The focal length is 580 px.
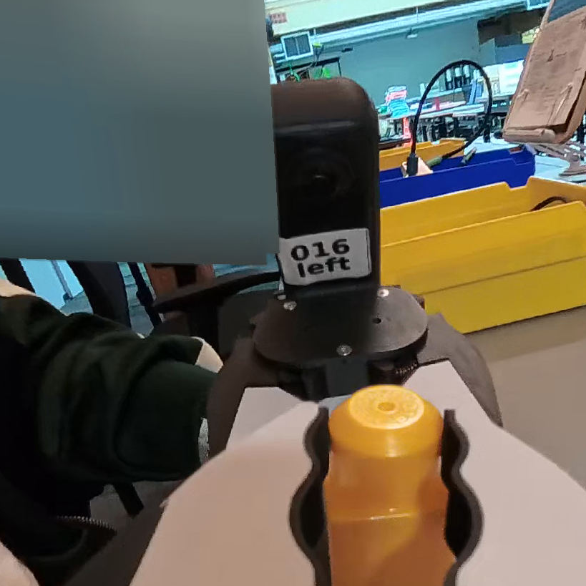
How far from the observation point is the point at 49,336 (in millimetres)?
402

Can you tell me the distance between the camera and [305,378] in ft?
0.74

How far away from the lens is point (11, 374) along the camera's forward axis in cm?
38.4

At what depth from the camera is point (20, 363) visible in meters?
0.39
